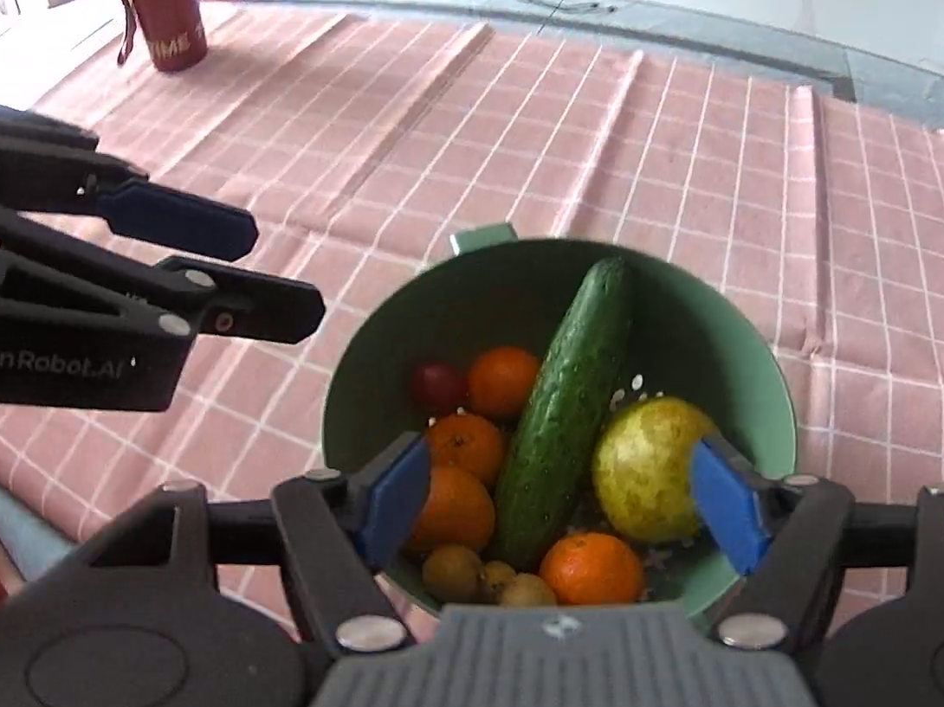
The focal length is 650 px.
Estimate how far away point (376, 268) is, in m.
0.410
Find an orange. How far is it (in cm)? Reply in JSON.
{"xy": [585, 566], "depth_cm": 24.9}
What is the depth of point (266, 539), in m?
0.080
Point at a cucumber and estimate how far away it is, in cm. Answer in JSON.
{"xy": [546, 465], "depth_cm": 27.8}
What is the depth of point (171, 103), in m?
0.554
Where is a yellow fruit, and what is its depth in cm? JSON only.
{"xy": [643, 453], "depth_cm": 26.6}
